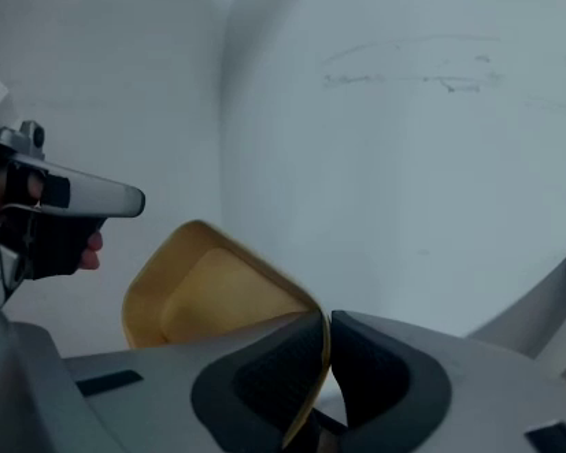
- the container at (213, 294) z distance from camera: 171 millimeters
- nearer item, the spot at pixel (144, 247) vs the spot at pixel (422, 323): the spot at pixel (422, 323)
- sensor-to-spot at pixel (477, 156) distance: 142 millimeters
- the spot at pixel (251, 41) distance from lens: 280 millimeters
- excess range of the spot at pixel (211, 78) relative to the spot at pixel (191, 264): 178 millimeters
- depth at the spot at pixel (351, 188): 249 millimeters
